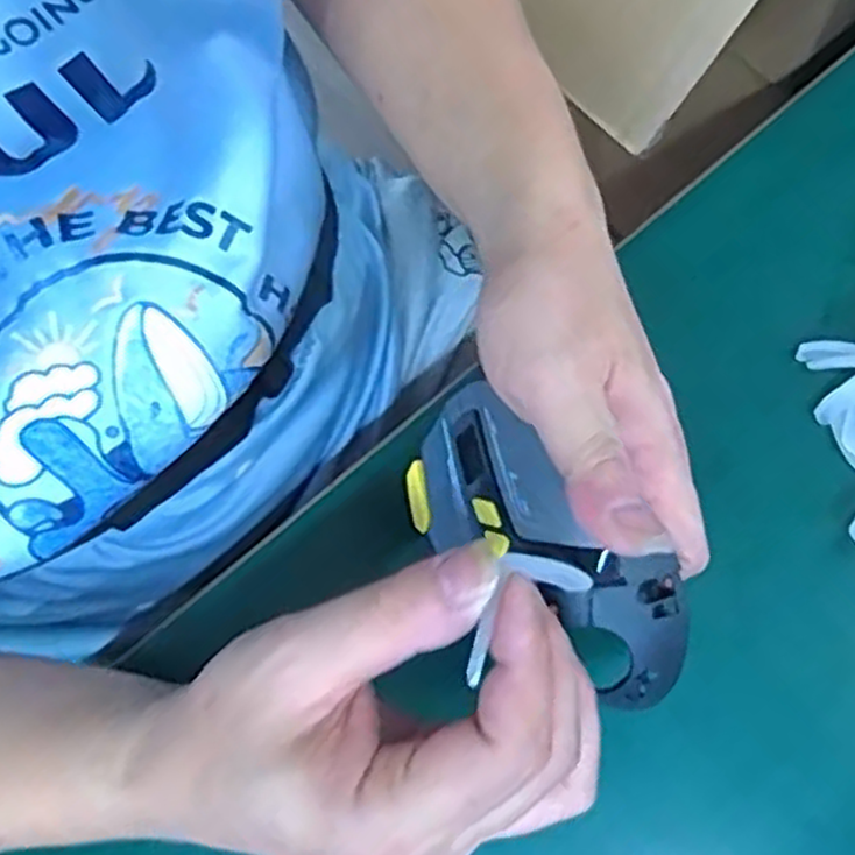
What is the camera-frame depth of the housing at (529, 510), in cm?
28.0
